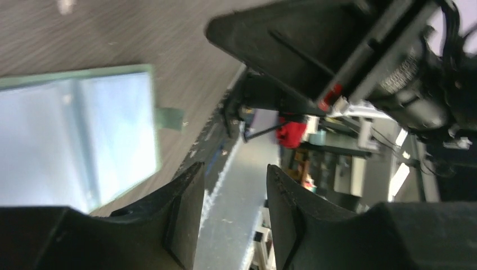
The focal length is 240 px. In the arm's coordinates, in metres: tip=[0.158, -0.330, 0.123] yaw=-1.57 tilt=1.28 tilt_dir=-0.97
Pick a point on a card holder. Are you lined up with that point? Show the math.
Card holder: at (79, 135)
Spot straight below the gripper: (104, 145)
Error right in the image ≈ -0.018 m
Error up in the image ≈ 0.013 m
Image right, in the arm's axes = (cos(yaw), sin(yaw)) = (cos(-1.57), sin(-1.57)) = (0.001, -1.000)
Image up, in the arm's axes = (-sin(yaw), cos(yaw)) = (1.000, 0.001)
Move = error right * image right + error up * image up = -0.018 * (0.001, -1.000) + 0.013 * (1.000, 0.001) = (0.013, 0.018) m
Target = tip + move = (0.158, -0.330) + (0.013, 0.018) = (0.171, -0.312) m
Length of the move = sqrt(0.013^2 + 0.018^2) = 0.022 m
Lined up (within 0.02 m)? 0.022 >= 0.02, so no
